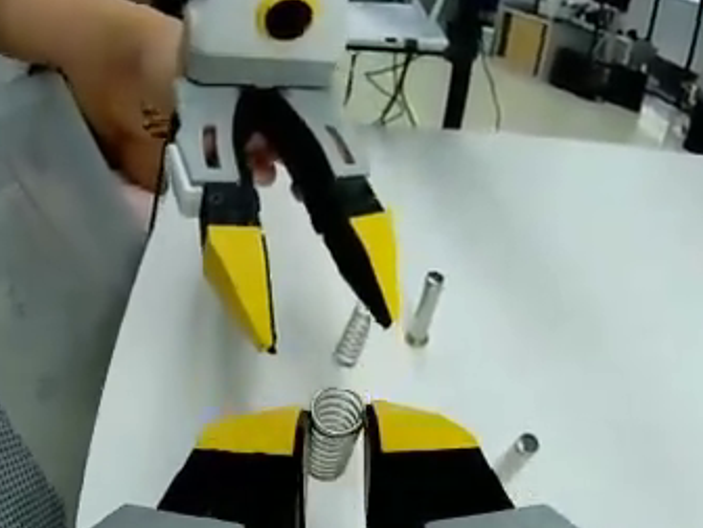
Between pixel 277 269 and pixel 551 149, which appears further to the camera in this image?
pixel 551 149

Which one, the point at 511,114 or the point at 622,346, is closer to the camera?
the point at 622,346

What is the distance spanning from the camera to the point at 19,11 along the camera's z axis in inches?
9.10

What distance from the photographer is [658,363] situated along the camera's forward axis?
0.301 metres

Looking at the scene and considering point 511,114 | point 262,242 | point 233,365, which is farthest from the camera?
point 511,114

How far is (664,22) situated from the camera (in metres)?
4.045

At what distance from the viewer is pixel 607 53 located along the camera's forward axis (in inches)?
167.40

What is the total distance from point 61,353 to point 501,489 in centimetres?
27.2

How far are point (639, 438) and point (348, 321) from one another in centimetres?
22.9

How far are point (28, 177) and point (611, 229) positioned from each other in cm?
58.7

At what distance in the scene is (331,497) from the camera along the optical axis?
0.691 feet

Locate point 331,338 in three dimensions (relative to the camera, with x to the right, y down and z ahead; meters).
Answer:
(-0.013, 0.052, 0.304)

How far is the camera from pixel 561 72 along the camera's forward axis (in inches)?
171.57

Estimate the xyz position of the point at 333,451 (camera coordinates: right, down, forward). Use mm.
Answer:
(-5, 57, 126)

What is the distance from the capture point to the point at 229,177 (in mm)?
174

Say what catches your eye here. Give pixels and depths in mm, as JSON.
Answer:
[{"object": "spring", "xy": [335, 434], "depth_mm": 122}]

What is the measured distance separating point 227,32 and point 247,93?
0.038 m

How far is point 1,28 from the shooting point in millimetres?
235
